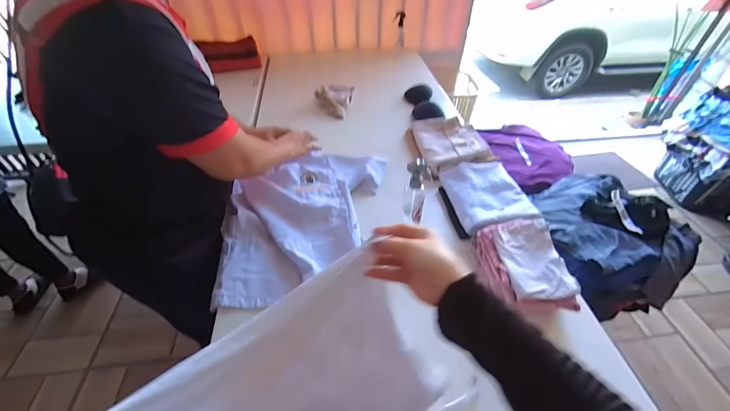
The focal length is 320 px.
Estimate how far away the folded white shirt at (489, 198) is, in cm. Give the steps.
Edges: (439, 174), (541, 216)
Physical size ≈ 28.4 cm
Size in pixels = √((541 - 439)² + (216 - 174)²) = 110 px
Depth = focal length · physical size / size in pixels = 320 · 28.4 / 110 = 82.6 cm
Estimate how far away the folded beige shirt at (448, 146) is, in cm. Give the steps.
Edges: (421, 156), (483, 138)
Physical size ≈ 20.7 cm
Size in pixels = √((483 - 421)² + (156 - 138)²) = 65 px
Depth = focal length · physical size / size in pixels = 320 · 20.7 / 65 = 101.9 cm
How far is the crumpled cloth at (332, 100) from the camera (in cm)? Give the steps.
Edges: (314, 91), (354, 90)
Physical size ≈ 15.6 cm
Size in pixels = √((354 - 314)² + (91 - 90)²) = 40 px
Depth = focal length · physical size / size in pixels = 320 · 15.6 / 40 = 124.8 cm
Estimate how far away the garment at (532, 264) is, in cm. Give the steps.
Edges: (480, 277), (573, 277)
Physical size ≈ 19.7 cm
Size in pixels = 573 - 480 = 93 px
Depth = focal length · physical size / size in pixels = 320 · 19.7 / 93 = 67.8 cm
